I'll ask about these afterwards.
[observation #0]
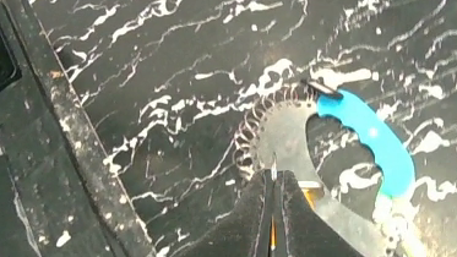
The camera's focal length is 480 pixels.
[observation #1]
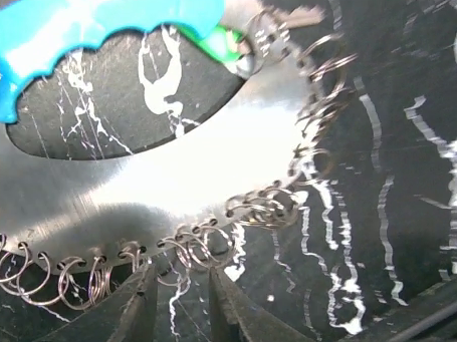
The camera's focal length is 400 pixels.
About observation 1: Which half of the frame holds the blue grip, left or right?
Left.
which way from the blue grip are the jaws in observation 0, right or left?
Left.
